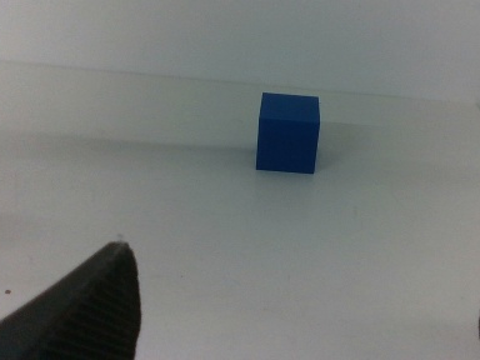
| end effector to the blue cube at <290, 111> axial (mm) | 354 |
